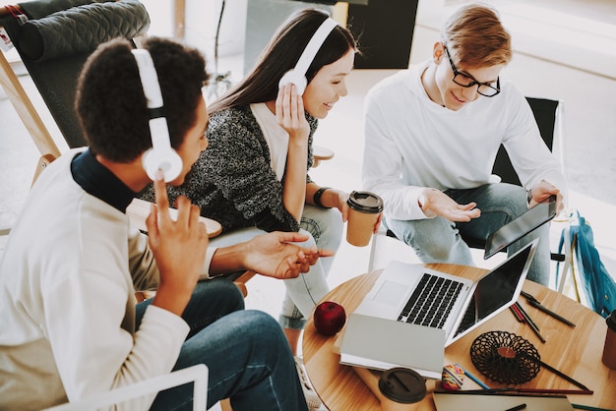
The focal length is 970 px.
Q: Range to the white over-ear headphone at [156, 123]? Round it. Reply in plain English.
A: The white over-ear headphone at [156, 123] is at a depth of 136 cm.
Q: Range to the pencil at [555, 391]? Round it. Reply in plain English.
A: The pencil at [555, 391] is at a depth of 157 cm.
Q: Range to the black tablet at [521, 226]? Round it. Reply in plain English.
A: The black tablet at [521, 226] is at a depth of 189 cm.
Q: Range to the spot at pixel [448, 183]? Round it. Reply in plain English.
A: The spot at pixel [448, 183] is at a depth of 223 cm.
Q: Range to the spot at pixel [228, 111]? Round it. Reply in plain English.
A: The spot at pixel [228, 111] is at a depth of 191 cm.
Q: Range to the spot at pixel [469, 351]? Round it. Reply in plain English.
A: The spot at pixel [469, 351] is at a depth of 165 cm.
